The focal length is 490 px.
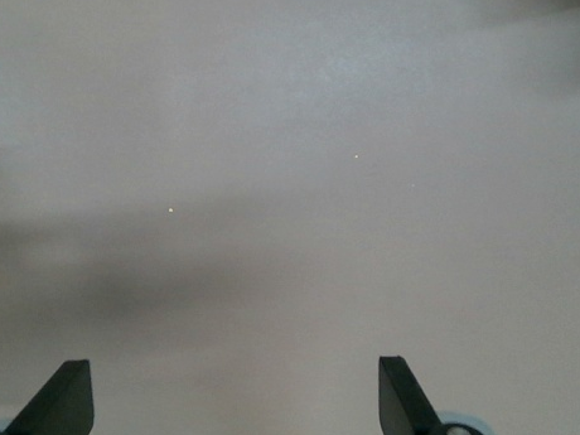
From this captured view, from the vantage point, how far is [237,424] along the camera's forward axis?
68.8 centimetres

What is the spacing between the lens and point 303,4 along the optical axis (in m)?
0.582

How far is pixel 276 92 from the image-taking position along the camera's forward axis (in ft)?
1.975

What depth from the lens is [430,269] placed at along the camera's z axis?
65.4 cm

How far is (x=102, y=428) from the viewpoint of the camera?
2.233 ft

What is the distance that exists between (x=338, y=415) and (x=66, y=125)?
0.531 meters

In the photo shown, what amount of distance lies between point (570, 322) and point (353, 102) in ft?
1.367

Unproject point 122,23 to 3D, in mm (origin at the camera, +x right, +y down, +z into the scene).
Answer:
(-205, -239, 577)

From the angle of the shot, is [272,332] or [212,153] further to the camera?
[272,332]

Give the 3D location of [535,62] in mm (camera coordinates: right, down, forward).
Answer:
(304, -193, 606)

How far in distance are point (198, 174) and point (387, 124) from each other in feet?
0.813

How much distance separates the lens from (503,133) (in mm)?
622

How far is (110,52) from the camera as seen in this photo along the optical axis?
0.583 m

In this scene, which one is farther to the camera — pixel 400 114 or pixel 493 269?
pixel 493 269

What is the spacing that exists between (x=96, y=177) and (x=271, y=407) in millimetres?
391

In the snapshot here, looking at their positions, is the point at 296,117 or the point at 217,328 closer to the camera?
the point at 296,117

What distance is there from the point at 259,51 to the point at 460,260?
1.231 feet

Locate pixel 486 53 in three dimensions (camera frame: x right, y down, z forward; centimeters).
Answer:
(24.3, -20.3, 60.2)

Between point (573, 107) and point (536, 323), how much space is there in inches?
11.30

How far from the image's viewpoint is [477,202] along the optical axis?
25.16 inches

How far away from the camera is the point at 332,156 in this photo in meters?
0.620
